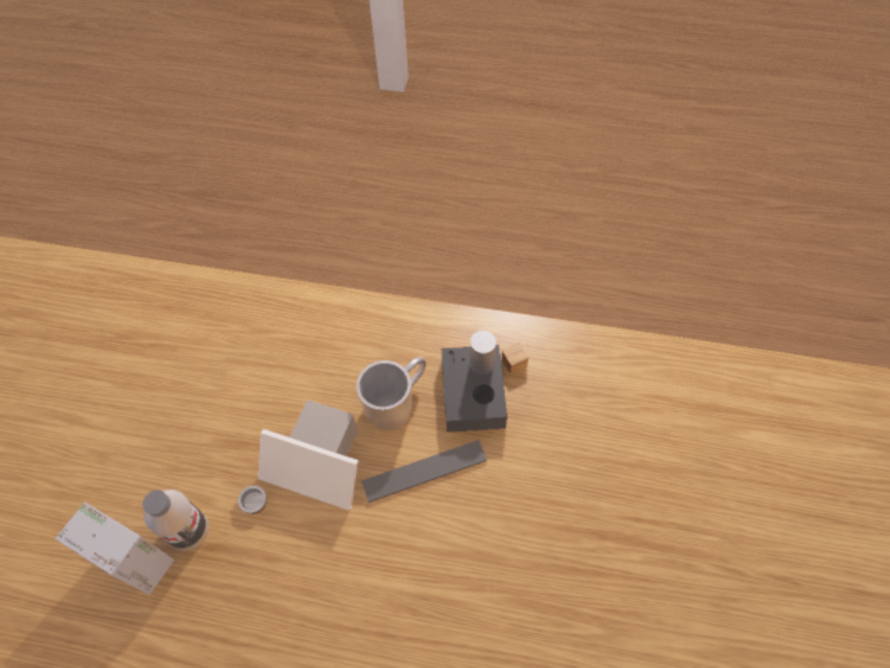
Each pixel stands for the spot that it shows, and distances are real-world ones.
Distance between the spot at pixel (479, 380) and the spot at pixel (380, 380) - 0.144 metres
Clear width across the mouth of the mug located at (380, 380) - 0.067 metres
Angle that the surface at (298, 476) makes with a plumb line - 33 degrees
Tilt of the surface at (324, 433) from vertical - 90 degrees
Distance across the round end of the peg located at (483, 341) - 0.035 metres
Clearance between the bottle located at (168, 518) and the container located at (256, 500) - 0.047 metres
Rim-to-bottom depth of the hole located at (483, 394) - 0.026 metres
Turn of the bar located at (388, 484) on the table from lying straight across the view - 20 degrees
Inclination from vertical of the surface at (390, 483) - 89 degrees
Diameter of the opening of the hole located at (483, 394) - 0.032 metres
